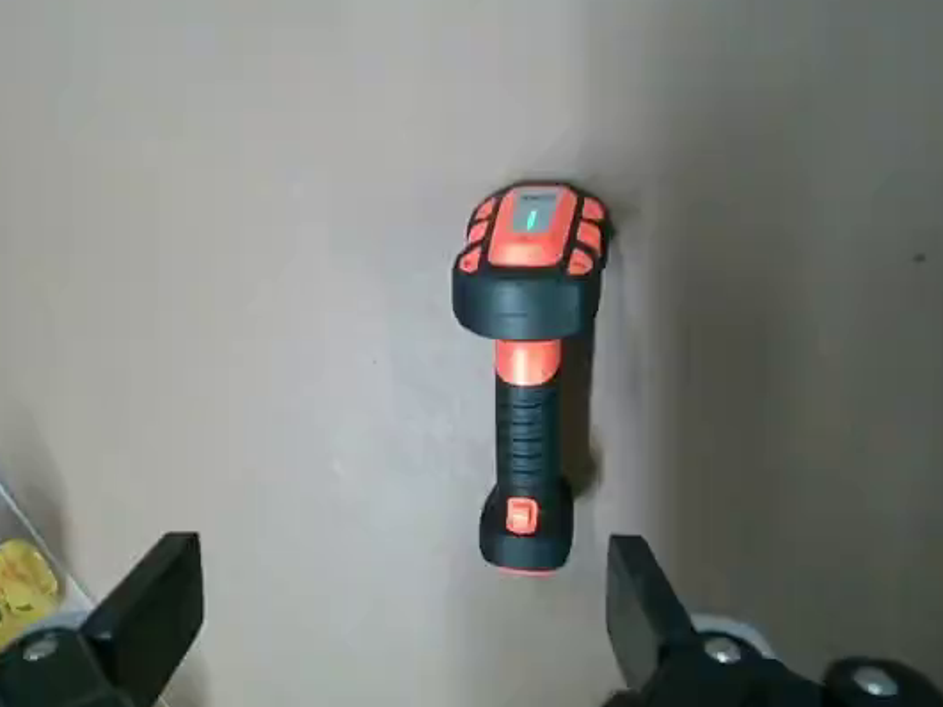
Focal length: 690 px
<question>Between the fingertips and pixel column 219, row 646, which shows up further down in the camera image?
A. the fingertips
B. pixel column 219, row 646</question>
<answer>B</answer>
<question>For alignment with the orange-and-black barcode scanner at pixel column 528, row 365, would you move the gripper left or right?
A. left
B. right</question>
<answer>B</answer>
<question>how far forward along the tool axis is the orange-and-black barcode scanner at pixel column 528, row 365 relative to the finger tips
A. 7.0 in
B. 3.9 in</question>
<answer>A</answer>
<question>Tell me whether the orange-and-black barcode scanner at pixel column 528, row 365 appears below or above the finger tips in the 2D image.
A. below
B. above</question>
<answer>B</answer>
